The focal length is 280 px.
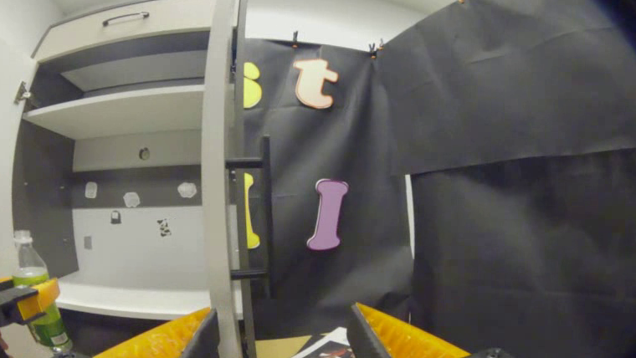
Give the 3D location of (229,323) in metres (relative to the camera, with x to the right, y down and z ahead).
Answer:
(-0.054, 0.105, 0.141)

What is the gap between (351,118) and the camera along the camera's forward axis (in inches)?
44.60

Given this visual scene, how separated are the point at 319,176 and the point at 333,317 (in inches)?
27.15

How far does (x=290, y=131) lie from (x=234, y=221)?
0.711m

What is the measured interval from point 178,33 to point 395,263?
3.912 feet

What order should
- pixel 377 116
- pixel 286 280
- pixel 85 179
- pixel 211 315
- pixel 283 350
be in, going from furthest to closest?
pixel 377 116, pixel 286 280, pixel 283 350, pixel 85 179, pixel 211 315

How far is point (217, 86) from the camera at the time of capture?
162 mm

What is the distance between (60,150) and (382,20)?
184.4cm

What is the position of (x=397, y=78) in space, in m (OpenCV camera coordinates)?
(0.354, -0.496, 1.048)

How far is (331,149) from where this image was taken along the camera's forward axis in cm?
108.8

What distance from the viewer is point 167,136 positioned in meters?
0.608

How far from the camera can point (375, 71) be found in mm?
1209

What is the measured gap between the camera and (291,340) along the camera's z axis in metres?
0.838

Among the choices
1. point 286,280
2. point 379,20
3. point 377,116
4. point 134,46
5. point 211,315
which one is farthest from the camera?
point 379,20

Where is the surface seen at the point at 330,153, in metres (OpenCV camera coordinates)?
(0.055, -0.119, 1.084)

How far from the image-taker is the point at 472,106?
670 millimetres

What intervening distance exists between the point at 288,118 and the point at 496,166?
78.3 cm

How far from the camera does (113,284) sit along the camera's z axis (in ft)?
1.491

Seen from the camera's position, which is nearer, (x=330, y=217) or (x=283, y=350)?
(x=283, y=350)

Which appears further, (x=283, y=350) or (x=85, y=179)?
(x=283, y=350)

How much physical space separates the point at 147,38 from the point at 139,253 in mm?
606

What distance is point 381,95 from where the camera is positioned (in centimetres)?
118.4

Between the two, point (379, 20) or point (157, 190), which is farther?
point (379, 20)
